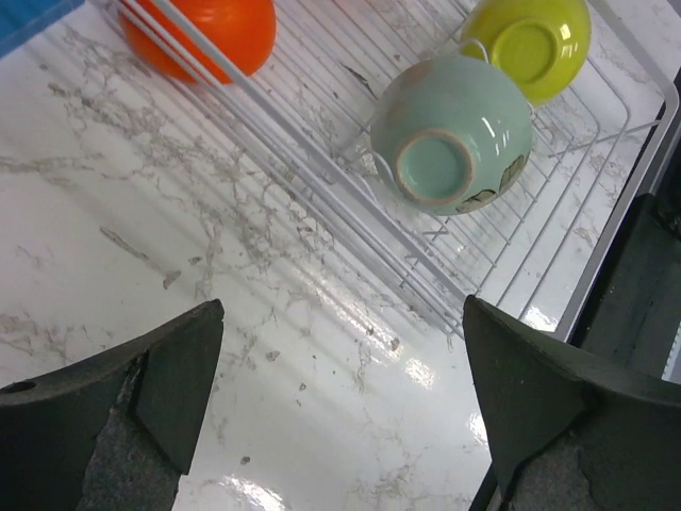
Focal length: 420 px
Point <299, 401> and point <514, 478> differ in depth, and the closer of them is point <514, 478>.
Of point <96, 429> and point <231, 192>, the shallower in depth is point <96, 429>.
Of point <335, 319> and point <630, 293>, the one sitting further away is point <630, 293>.
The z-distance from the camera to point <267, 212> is 330 mm.
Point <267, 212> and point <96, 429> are 264 mm apart.
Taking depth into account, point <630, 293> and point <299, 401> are 397 mm apart.
